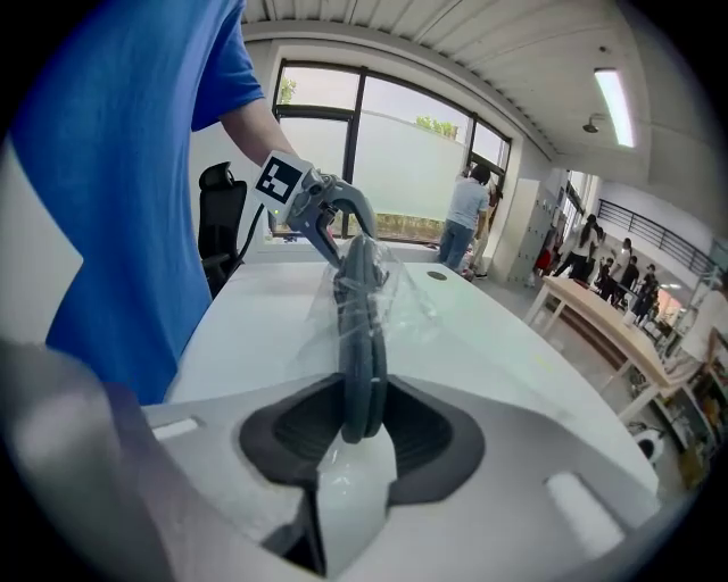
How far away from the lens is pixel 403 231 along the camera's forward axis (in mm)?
2441

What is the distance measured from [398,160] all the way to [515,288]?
115.26 inches

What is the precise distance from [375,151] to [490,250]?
98.35 inches

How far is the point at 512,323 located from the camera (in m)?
0.30

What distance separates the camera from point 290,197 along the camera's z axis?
0.675 ft

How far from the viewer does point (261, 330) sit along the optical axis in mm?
219

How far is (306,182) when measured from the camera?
20.2 centimetres

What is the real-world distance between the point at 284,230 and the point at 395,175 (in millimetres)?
1573

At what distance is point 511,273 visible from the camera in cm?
239.9

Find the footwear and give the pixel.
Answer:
[361, 341]

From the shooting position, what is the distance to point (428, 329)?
26.9 centimetres

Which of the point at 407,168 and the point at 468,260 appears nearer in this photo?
the point at 407,168

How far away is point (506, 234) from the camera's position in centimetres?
231.1

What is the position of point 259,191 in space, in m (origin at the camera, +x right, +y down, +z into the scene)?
(-0.148, -0.137, 0.198)

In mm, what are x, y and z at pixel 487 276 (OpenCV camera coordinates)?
(2232, -230, 2761)

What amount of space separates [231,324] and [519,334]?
0.52m

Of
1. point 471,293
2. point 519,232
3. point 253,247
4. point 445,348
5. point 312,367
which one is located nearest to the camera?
point 312,367

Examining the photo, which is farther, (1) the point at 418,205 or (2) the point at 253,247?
(1) the point at 418,205
